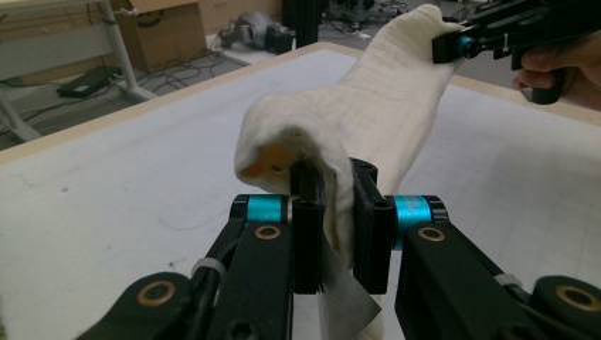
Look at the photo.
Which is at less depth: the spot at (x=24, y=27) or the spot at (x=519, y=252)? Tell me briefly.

Looks like the spot at (x=519, y=252).

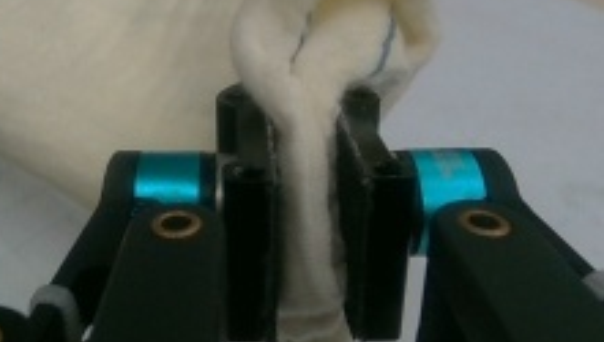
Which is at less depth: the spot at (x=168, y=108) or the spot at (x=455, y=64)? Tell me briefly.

Looks like the spot at (x=168, y=108).

